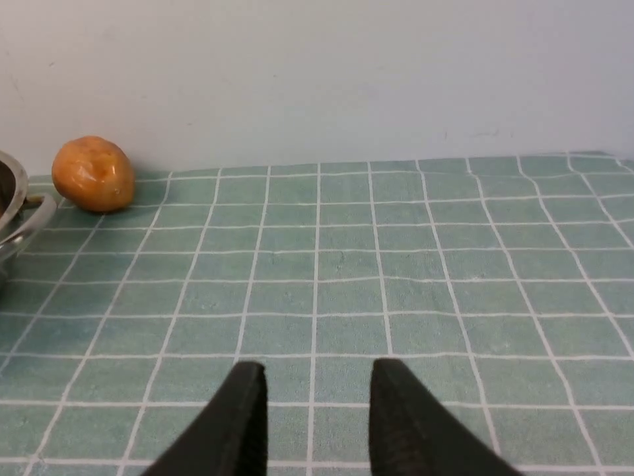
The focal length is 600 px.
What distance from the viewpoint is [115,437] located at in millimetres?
317

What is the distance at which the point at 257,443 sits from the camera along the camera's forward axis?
10.0 cm

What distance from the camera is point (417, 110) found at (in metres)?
0.55

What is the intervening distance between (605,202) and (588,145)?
9.9 centimetres

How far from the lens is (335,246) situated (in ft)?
1.52

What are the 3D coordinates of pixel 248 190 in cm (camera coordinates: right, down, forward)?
(-6.5, -4.5, 56.5)

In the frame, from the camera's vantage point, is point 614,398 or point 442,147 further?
point 442,147

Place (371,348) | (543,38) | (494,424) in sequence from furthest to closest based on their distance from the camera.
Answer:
(543,38), (371,348), (494,424)

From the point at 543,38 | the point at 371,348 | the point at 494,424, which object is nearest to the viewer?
the point at 494,424

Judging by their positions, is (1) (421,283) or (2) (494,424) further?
(1) (421,283)

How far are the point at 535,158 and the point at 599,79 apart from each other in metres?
0.08

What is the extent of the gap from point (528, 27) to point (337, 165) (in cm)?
20.2

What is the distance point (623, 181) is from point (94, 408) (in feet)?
1.46

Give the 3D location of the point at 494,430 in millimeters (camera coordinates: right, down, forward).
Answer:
(88, 96, 300)

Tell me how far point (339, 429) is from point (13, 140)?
46.9cm

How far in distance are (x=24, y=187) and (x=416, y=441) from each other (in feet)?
1.30

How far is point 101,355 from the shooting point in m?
0.38

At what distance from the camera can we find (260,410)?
100mm

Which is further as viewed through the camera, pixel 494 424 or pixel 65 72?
pixel 65 72

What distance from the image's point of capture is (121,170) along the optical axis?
0.52 m

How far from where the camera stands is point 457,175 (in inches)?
21.69

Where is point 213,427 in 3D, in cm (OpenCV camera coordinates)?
(-1.5, 2.8, 8.8)

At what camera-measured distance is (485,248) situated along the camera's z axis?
44.3 cm
